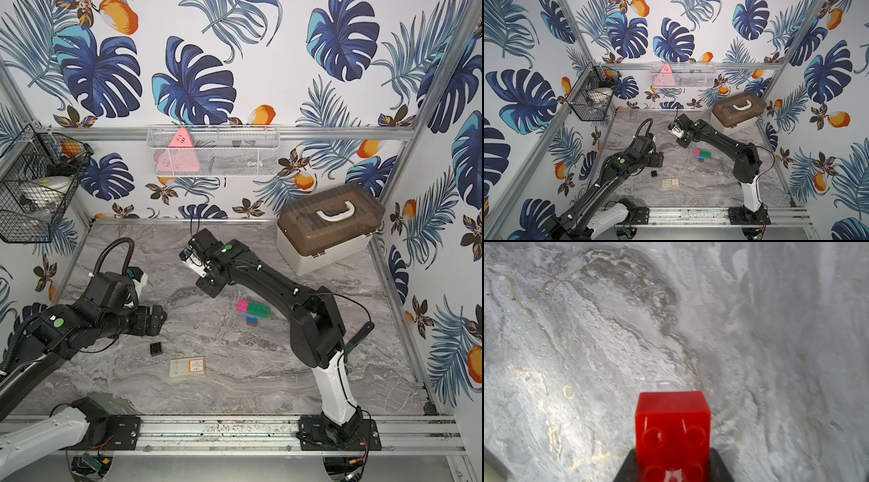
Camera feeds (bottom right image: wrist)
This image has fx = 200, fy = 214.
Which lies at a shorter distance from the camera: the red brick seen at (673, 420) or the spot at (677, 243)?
The red brick seen at (673, 420).

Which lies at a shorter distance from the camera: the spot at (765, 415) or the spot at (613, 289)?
The spot at (613, 289).

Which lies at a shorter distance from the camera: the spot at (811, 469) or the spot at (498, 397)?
The spot at (498, 397).

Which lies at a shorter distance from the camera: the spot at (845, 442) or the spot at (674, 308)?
The spot at (674, 308).

